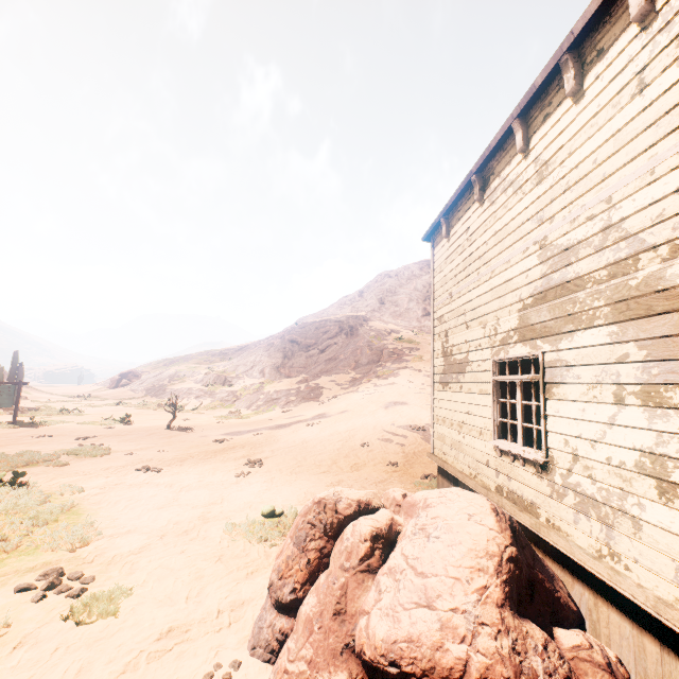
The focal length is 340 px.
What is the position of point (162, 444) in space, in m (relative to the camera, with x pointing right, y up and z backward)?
(-7.17, -4.24, -13.77)

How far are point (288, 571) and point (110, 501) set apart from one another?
622 cm

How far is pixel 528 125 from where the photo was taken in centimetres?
533

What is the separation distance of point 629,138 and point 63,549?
31.1 feet

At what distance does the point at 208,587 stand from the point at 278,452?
7857 millimetres

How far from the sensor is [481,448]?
6.42 metres

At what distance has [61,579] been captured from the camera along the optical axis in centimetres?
461

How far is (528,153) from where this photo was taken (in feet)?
17.4

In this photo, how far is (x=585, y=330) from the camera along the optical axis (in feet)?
13.2

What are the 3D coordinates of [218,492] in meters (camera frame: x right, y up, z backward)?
(-3.05, -3.85, -8.52)

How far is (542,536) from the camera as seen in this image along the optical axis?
4.46 meters

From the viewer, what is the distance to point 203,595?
4492mm

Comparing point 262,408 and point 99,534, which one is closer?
point 99,534

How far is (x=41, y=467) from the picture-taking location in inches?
390

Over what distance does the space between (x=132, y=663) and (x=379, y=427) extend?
12400 millimetres

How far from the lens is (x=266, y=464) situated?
11234 mm

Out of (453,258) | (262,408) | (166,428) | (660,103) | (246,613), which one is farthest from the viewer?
(262,408)

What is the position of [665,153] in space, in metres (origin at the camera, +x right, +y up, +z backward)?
(3.02, 1.72, -3.14)

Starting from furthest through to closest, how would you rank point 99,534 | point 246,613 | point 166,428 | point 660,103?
point 166,428 > point 99,534 > point 246,613 > point 660,103

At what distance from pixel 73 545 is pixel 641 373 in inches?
323

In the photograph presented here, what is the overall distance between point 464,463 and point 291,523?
3.72 m

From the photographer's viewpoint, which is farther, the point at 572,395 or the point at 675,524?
the point at 572,395

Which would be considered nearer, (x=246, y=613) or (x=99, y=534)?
(x=246, y=613)
